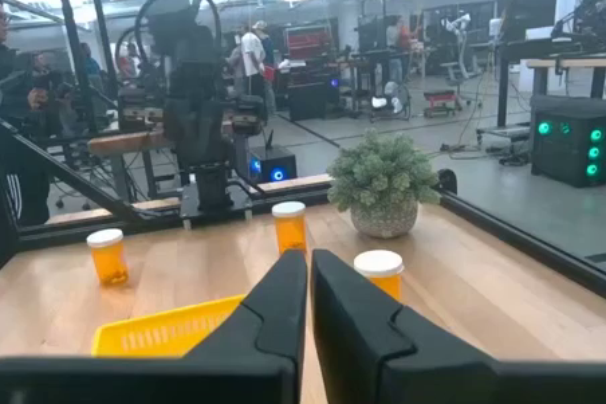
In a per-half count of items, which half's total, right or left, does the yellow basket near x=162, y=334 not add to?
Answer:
Right.
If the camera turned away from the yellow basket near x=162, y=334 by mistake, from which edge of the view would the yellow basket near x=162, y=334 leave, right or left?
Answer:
Left.
